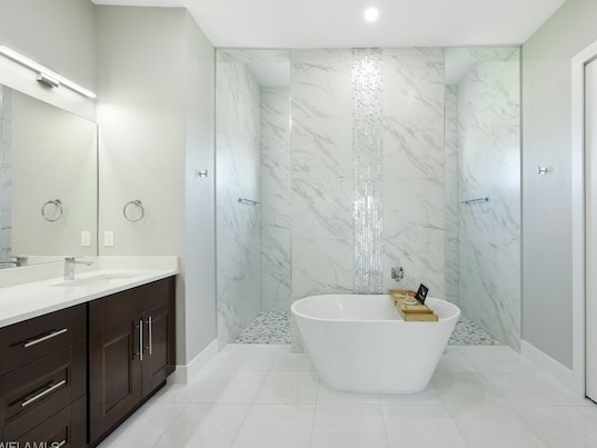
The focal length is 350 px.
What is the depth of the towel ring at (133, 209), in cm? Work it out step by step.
Endpoints: (134, 199), (134, 222)
True span: about 17.5 cm
Span in the image = 222 - 199 = 23 px
Depth = focal length * true span / span in the image = 350 * 17.5 / 23 = 266.3 cm
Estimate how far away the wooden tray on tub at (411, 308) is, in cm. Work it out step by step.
Endpoints: (389, 291), (437, 320)
True span: about 39.2 cm
Span in the image = sqrt((437 - 389)^2 + (320 - 291)^2) = 56 px
Depth = focal length * true span / span in the image = 350 * 39.2 / 56 = 245.0 cm
